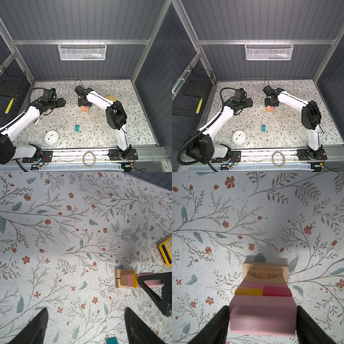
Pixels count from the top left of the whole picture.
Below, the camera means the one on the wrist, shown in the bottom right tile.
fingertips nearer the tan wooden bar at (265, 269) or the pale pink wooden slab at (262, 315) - the pale pink wooden slab
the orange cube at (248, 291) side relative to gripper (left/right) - left
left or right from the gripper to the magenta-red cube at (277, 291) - right
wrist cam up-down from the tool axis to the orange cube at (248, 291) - 0.9 centimeters up
